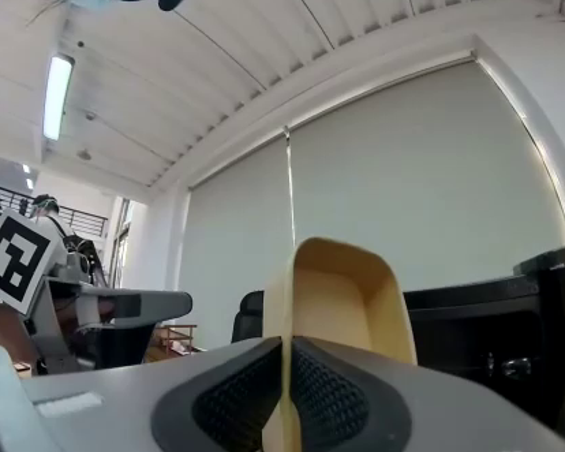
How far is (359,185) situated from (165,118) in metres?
2.06

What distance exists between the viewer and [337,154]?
1.47 m

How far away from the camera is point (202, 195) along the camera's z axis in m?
2.47

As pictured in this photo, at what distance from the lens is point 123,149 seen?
7.387 feet

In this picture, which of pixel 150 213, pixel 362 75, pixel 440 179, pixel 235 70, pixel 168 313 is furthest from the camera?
pixel 150 213

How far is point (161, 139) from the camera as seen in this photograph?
2.23 meters

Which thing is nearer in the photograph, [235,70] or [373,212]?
[373,212]

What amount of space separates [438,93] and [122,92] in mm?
2649

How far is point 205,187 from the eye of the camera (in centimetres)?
248.4

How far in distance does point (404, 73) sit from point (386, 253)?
1.34 meters

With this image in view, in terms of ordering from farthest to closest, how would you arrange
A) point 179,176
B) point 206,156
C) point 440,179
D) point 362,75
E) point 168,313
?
point 179,176, point 206,156, point 362,75, point 440,179, point 168,313

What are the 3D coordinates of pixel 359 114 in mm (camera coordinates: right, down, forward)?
(584, -869, 1436)

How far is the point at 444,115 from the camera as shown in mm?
1040

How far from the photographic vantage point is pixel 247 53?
140.9 cm

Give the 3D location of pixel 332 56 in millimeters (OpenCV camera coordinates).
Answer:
(382, -1357, 1377)

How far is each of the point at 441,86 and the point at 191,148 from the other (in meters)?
2.61

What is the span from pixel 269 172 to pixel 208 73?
3.434 feet

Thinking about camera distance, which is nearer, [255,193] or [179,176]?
[255,193]

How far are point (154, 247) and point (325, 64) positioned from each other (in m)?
2.90

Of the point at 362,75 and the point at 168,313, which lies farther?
the point at 362,75

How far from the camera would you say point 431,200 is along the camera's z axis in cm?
100.4

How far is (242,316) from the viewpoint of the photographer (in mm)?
1266

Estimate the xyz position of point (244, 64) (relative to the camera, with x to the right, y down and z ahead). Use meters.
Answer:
(-0.323, -1.355, 1.498)
